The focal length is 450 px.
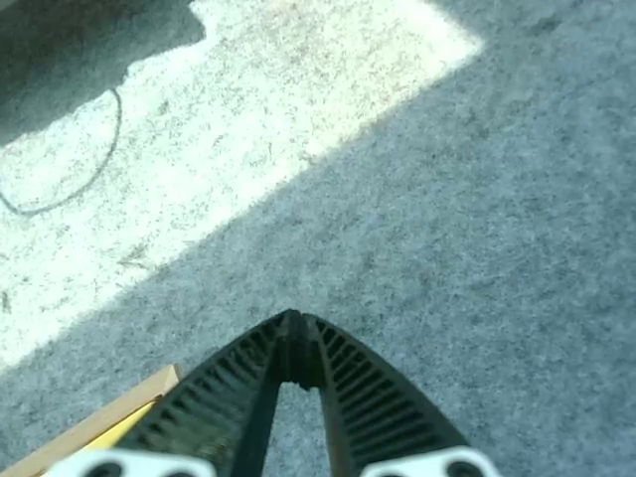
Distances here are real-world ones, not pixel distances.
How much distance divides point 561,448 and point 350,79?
17.5 centimetres

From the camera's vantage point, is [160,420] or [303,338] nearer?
[160,420]

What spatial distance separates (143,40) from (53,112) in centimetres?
7.1

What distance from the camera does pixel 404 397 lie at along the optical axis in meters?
0.092

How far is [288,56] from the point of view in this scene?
0.233m

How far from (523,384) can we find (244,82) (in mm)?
191

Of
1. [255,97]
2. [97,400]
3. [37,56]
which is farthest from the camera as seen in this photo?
[37,56]

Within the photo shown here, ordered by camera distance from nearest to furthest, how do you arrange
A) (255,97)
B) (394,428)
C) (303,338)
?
(394,428) → (303,338) → (255,97)

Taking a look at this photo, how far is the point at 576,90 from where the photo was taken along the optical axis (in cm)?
18.2

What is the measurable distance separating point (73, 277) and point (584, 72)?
0.256m

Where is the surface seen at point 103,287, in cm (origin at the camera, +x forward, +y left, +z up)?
(22.3, 11.2, -2.4)

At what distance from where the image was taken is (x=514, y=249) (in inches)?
6.69

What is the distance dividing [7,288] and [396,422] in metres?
0.243

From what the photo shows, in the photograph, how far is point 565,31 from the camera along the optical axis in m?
0.191

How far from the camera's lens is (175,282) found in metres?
0.211

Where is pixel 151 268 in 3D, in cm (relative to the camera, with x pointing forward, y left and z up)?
(21.8, 8.7, -1.4)

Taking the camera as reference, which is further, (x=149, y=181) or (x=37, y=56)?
(x=37, y=56)

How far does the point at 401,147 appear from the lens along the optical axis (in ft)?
0.649

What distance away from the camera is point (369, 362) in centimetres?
10.5

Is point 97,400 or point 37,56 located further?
point 37,56

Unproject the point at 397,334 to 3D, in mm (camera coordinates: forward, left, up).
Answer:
(174, -26, -37)

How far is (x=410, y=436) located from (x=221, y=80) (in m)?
0.213

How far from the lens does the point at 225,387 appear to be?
0.315ft
